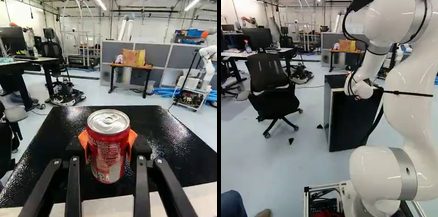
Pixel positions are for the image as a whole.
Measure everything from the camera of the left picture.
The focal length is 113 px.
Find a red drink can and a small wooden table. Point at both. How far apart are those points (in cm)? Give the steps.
Red drink can: at (106, 152), depth: about 14.7 cm
Small wooden table: at (134, 66), depth: about 229.7 cm
Gap across the image: about 112.7 cm
Depth gap = 229.7 - 14.7 = 215.0 cm
Straight-line distance = sqrt(gap across the image^2 + depth gap^2) = sqrt(112.7^2 + 215.0^2) = 242.7 cm
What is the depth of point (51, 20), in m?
6.471
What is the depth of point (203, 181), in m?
0.213
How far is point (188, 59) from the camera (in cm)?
258.3
